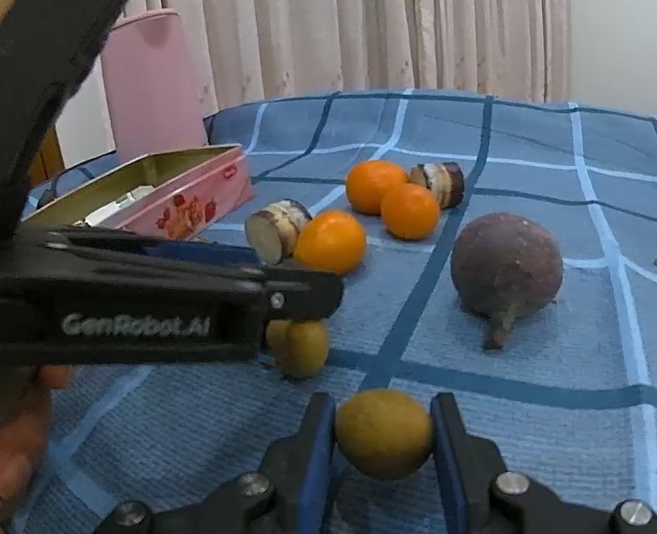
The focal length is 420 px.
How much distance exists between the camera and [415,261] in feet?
0.771

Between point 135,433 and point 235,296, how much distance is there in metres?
0.096

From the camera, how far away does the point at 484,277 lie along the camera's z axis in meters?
0.160

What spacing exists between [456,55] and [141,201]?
1.759 metres

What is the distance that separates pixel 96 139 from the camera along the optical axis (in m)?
1.019

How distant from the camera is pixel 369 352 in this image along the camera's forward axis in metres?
0.173

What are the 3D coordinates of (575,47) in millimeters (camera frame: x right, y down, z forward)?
(1481, -1430, 1983)

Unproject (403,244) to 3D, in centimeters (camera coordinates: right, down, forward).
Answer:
(4.6, -1.5, 25.6)

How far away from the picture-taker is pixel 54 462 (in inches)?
5.12

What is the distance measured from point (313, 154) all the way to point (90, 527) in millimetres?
436

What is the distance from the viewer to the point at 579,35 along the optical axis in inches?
76.09

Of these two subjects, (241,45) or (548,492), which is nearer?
(548,492)

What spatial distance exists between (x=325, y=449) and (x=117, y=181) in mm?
402

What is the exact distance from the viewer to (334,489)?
11.7cm

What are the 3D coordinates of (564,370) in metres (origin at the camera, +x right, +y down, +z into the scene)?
(0.095, 0.041, 0.143)

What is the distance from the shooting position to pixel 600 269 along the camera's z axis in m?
0.195

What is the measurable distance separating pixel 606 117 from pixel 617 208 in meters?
0.188

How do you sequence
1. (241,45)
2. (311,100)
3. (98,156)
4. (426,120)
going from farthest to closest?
(241,45), (98,156), (311,100), (426,120)

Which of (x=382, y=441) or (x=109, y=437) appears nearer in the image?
(x=382, y=441)

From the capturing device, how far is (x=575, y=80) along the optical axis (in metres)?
2.089

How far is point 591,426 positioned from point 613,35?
272.1 centimetres

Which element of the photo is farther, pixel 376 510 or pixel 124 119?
pixel 124 119

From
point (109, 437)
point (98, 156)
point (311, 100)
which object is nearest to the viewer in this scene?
point (109, 437)
